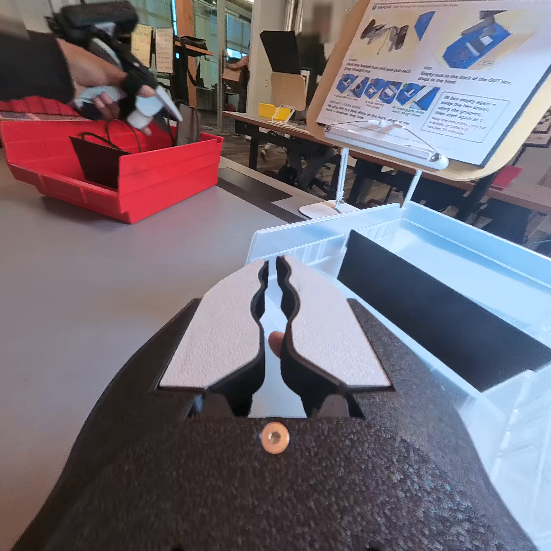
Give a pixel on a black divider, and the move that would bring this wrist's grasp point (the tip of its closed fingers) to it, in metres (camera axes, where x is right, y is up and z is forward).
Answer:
[432, 307], offset (0.156, -0.040, 0.085)

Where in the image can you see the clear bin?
(298,226)

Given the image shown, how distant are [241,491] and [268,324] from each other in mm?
188

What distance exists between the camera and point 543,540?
90mm

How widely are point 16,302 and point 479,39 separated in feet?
2.080

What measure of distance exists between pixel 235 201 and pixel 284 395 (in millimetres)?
420

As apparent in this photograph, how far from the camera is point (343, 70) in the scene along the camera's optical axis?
1.364ft

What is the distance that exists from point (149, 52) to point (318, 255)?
321.3 cm

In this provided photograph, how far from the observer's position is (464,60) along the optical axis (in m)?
0.321

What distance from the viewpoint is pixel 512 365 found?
19.1 cm

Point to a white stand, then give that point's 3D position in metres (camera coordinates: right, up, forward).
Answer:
(389, 142), at (0.178, 0.208, 0.362)

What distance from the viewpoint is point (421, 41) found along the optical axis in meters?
0.348

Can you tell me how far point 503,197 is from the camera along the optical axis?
1137mm

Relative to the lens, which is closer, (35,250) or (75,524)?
(75,524)

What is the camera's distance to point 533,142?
174.4cm

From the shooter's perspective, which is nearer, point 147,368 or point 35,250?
point 147,368

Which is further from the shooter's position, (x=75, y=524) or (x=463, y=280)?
(x=463, y=280)

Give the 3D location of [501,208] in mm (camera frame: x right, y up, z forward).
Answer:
(1201, 356, 1229)

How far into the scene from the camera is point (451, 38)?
328 mm

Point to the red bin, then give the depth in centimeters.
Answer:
(167,178), 39.7 centimeters

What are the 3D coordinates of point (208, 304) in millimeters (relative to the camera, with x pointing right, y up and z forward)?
(-27, -12, 92)
